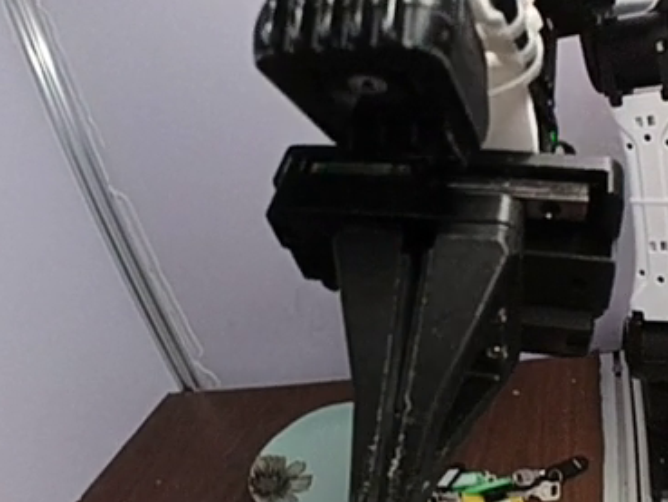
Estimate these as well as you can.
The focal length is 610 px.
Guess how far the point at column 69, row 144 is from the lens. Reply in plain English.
The point at column 69, row 144 lies at roughly 90.5cm from the camera.
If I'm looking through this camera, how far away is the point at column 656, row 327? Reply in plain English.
The point at column 656, row 327 appears at a camera distance of 47.4cm.
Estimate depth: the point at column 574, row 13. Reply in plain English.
The estimated depth of the point at column 574, row 13 from the camera is 23.0cm.
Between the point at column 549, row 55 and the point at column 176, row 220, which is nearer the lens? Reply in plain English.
Out of the point at column 176, row 220 and the point at column 549, row 55, closest to the camera is the point at column 549, row 55.
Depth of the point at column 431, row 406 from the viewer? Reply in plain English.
The depth of the point at column 431, row 406 is 13.6cm.
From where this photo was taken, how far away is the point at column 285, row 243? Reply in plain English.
The point at column 285, row 243 sits 17.8cm from the camera.
